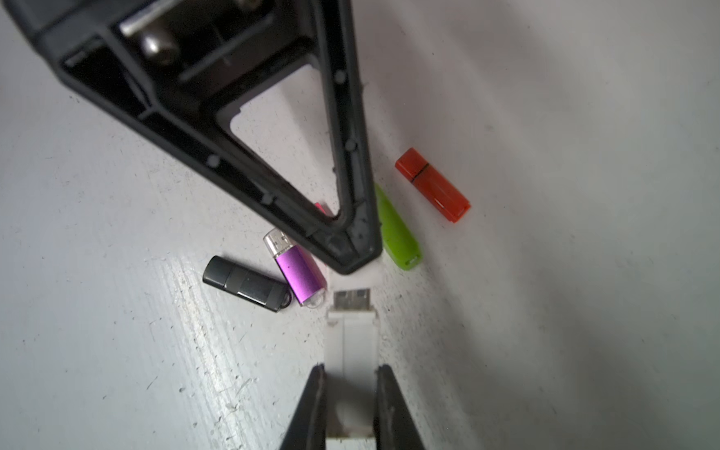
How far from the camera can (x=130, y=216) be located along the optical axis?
178 millimetres

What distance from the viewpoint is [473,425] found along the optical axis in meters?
0.161

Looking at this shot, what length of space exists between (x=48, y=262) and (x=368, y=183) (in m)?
0.224

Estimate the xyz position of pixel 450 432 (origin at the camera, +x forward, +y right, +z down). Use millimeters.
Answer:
(160, 51, 111)

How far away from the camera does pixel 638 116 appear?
0.220 meters

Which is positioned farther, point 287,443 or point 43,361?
point 43,361

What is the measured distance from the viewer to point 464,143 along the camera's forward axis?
8.08 inches

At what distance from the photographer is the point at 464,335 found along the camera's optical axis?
0.173 meters

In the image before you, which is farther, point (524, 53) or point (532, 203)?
point (524, 53)

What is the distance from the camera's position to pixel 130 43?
2.03 inches

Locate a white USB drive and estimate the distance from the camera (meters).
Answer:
(351, 337), 0.091 meters

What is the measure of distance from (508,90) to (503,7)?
79mm

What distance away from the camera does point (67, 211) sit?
17.7 cm

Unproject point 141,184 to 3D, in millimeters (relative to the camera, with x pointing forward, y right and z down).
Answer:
(184, -150, -26)

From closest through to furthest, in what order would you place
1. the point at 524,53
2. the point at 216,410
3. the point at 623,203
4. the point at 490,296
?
the point at 216,410 → the point at 490,296 → the point at 623,203 → the point at 524,53

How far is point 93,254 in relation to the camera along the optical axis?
6.74 inches

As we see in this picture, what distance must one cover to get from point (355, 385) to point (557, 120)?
0.759 ft
